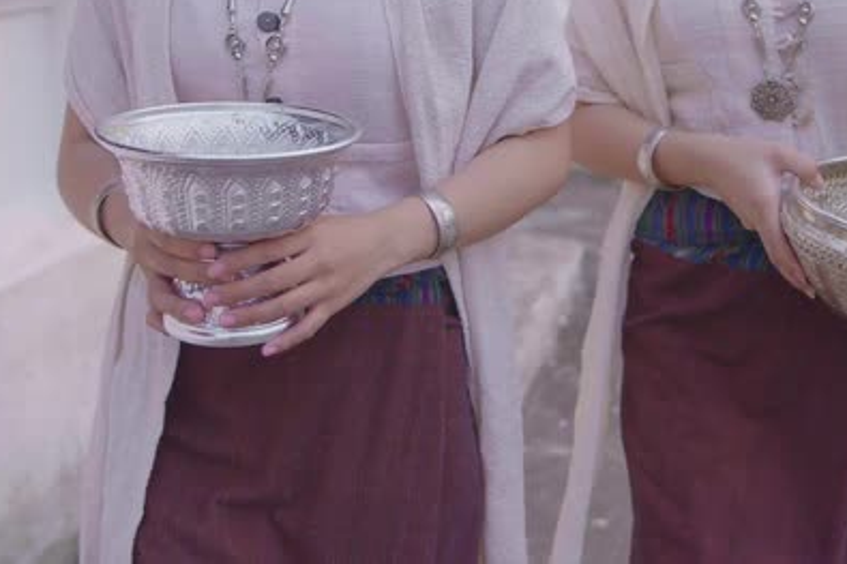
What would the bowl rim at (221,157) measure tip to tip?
22 cm
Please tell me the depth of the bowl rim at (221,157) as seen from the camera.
159 cm
